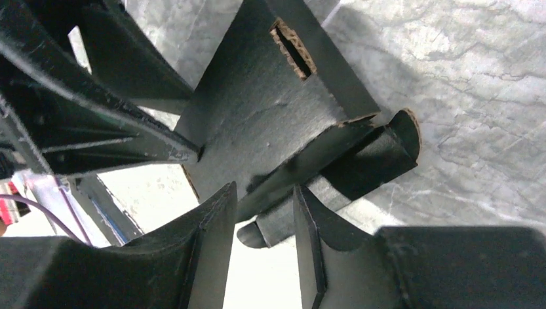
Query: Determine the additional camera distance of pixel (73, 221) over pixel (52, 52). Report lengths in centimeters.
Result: 46.9 centimetres
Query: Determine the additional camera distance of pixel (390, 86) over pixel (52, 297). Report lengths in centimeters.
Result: 9.7 centimetres
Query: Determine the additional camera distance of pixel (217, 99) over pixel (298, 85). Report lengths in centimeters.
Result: 4.0 centimetres
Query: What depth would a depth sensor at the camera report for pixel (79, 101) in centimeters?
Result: 12.8 centimetres
